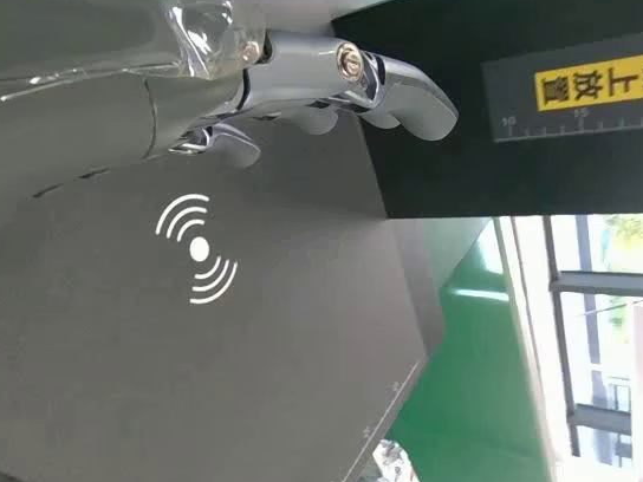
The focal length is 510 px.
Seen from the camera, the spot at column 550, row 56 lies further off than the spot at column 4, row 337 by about eight centimetres.
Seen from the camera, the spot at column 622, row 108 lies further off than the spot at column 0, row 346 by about eight centimetres.
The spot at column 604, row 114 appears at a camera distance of twenty-two centimetres.
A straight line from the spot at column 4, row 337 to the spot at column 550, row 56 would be twenty-three centimetres long.
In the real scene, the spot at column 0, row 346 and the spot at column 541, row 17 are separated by twenty-four centimetres, point to point.
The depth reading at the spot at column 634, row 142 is twenty-two centimetres.
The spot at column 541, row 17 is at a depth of twenty-two centimetres.
